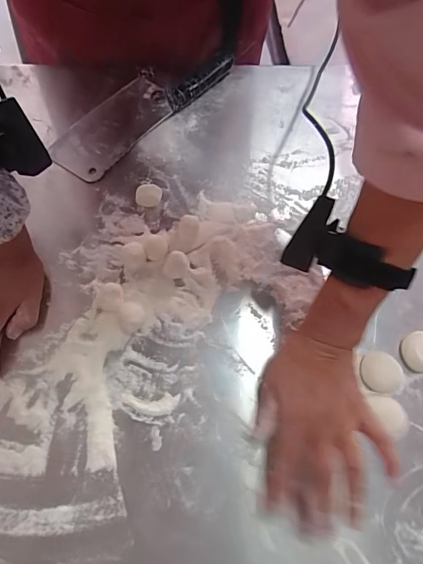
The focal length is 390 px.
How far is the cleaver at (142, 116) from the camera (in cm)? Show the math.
Opposite edges: (77, 178), (228, 55)
Actual span ≈ 25.4 cm
Apparent span = √((228 − 77)² + (178 − 55)²) = 195 px
Depth = focal length × actual span ÷ apparent span = 390 × 25.4 ÷ 195 = 50.8 cm
